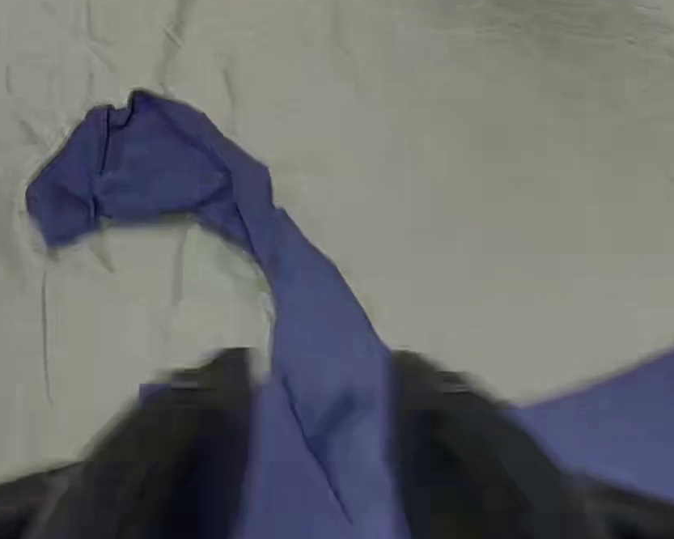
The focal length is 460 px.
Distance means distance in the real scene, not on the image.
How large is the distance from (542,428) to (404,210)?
0.17m

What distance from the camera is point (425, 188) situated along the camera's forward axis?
1.076 feet

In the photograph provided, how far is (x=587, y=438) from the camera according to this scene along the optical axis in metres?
0.26

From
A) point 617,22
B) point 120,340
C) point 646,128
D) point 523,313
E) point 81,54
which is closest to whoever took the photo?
point 120,340

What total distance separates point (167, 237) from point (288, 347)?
0.11 meters

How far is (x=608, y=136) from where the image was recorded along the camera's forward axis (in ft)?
1.24

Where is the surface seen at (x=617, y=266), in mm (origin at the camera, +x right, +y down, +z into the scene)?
(217, 9, 320)

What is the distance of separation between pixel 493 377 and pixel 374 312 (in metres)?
0.09

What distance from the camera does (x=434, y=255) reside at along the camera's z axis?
308 mm

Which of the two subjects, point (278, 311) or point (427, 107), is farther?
point (427, 107)

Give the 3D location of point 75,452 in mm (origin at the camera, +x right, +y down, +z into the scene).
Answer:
(-144, 113, 228)

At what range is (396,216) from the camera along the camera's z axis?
1.038ft

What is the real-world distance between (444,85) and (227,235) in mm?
233

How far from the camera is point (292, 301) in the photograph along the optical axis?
0.28 meters

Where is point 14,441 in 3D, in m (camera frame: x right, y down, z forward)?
(-0.185, 0.114, 0.222)

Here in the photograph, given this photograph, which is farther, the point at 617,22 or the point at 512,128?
the point at 617,22

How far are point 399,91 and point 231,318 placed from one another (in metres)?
0.23

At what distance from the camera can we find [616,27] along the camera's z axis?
18.44 inches

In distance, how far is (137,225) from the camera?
11.35 inches

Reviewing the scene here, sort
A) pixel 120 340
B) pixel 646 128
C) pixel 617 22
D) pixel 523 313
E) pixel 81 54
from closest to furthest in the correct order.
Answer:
pixel 120 340
pixel 523 313
pixel 81 54
pixel 646 128
pixel 617 22

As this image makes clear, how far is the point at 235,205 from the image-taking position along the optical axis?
0.29m

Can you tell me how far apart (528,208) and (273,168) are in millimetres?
196

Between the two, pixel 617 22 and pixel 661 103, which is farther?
pixel 617 22
